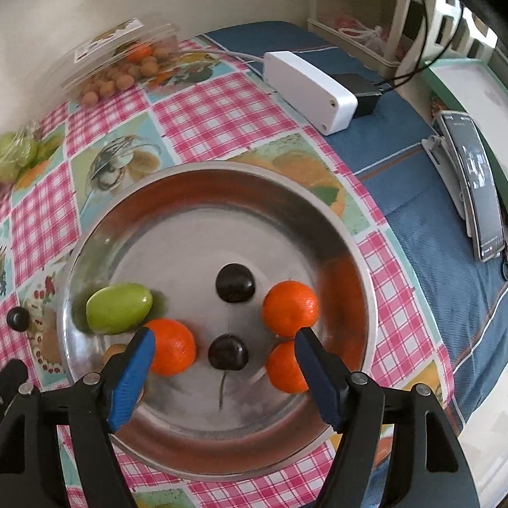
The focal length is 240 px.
hey, in this photo is the white adapter on the left or right side of the green fruit at pixel (114, 309)? -> Right
In relation to the green fruit at pixel (114, 309), is the dark cherry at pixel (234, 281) right or left in the image? -> Right
Imagine sliding the steel bowl at pixel (169, 233) to where the dark cherry at pixel (234, 281) is: how far left/right, up/down and forward/back does it go, by the camera's axes? Answer in inches. -> 2.0 inches to the right / 1.4 inches down / 1.3 inches back
Does the white adapter need to move down or up in the image so that it reaches the steel bowl at pixel (169, 233)? -> Down
